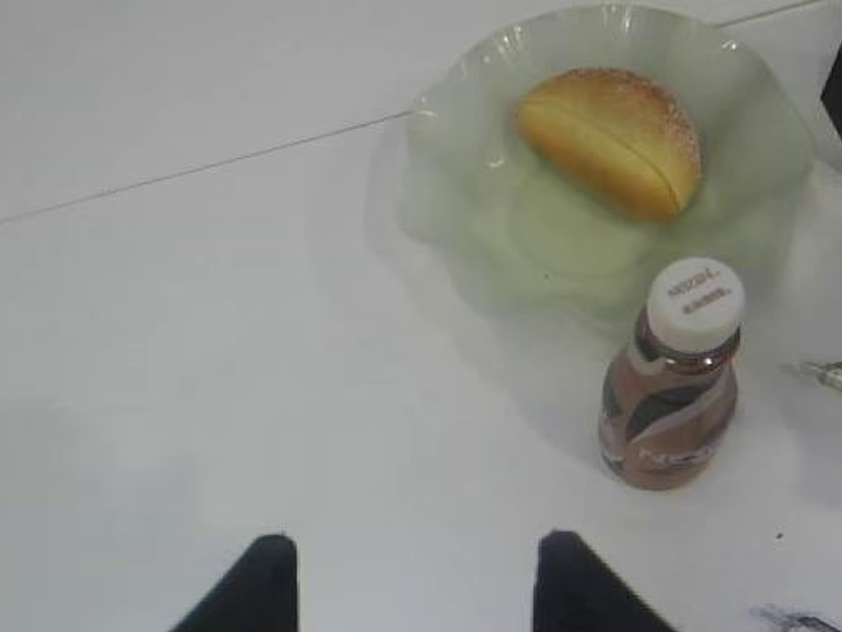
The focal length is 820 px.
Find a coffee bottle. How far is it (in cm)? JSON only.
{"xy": [671, 381], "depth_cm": 32.1}
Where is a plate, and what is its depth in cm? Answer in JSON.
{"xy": [522, 238], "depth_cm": 50.1}
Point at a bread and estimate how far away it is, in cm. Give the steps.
Location: (611, 129)
Endpoints: (544, 82), (695, 188)
Size in the image = √((695 - 544)² + (188 - 82)²) = 184 px
True size ≈ 10.8 cm
Depth = focal length × true size / size in the image = 820 × 10.8 / 184 = 48.1 cm
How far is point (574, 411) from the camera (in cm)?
45.3
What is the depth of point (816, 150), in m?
0.492
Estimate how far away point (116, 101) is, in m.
0.611
